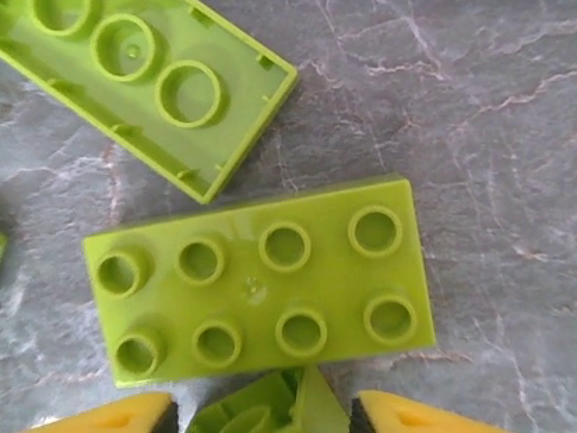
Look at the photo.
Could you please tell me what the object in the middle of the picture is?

A lime green toy building brick.

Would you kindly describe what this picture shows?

Several lime green toy building bricks lie on a grey, marble-patterned surface, with the yellow-orange tips of a gripper visible at the bottom edge.

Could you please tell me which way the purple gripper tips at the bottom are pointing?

The gripper tips are yellow-orange, not purple.

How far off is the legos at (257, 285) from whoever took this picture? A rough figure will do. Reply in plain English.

About 10 cm.

